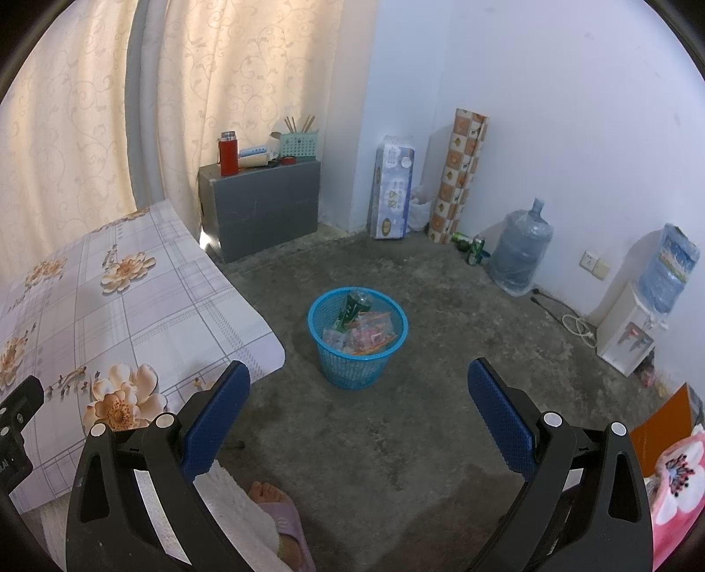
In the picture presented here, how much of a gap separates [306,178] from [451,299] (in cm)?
87.0

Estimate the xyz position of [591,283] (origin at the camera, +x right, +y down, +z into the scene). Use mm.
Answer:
(1250, -40, 1052)

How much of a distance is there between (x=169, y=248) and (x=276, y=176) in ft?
2.701

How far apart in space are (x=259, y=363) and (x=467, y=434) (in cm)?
66.7

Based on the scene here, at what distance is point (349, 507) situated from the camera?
48.7cm

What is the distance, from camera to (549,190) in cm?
107.1

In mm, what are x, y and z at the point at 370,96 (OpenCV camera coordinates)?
(56, -918, 1039)

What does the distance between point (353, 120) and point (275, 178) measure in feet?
1.561

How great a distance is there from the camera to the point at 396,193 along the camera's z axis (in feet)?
4.373

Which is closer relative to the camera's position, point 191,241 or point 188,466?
point 188,466

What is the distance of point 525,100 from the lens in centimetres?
94.4

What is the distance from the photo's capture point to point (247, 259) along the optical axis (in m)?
1.189

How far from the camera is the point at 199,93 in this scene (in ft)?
2.585

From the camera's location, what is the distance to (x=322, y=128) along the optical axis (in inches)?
48.93

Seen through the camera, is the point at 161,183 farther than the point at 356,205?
No

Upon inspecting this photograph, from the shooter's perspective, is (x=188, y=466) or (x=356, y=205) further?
(x=356, y=205)

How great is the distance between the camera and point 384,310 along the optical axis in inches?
29.12
